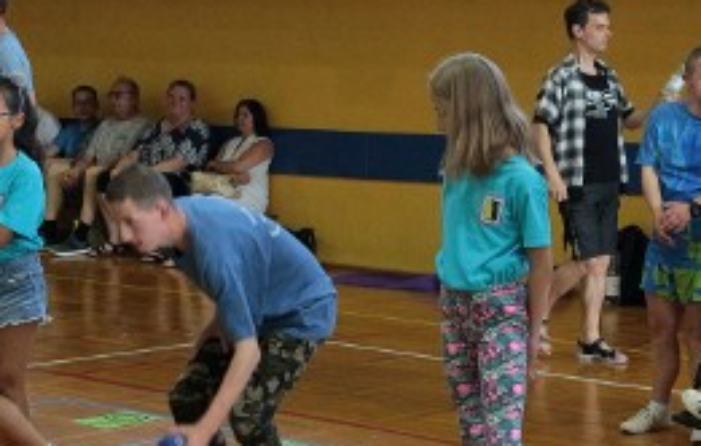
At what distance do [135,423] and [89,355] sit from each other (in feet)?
5.74

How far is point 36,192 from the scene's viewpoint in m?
6.47

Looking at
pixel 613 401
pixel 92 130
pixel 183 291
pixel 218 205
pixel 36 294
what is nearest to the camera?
pixel 218 205

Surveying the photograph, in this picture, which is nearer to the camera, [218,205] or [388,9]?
[218,205]

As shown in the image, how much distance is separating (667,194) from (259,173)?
652 cm

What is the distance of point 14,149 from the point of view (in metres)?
6.61

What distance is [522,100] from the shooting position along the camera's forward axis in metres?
12.8

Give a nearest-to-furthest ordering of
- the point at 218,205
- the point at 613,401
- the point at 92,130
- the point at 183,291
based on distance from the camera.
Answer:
the point at 218,205
the point at 613,401
the point at 183,291
the point at 92,130

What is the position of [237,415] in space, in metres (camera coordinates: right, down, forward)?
(-0.31, 0.52, 5.67)

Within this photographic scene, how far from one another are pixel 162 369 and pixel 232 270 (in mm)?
4211

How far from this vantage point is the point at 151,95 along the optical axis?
49.7 ft

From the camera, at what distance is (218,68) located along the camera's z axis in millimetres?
14685

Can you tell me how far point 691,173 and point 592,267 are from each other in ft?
5.86

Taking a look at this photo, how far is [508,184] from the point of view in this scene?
506 cm

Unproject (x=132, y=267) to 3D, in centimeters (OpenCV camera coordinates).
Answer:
(-141, 29, 1356)

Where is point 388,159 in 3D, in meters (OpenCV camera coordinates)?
(0.25, -0.42, 13.68)

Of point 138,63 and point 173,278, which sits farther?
point 138,63

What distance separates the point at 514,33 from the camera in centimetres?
1295

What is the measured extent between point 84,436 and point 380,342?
9.34 feet

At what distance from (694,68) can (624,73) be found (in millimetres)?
4737

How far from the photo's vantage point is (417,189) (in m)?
13.5

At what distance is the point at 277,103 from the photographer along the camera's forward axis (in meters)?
14.3

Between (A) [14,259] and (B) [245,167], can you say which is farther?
(B) [245,167]
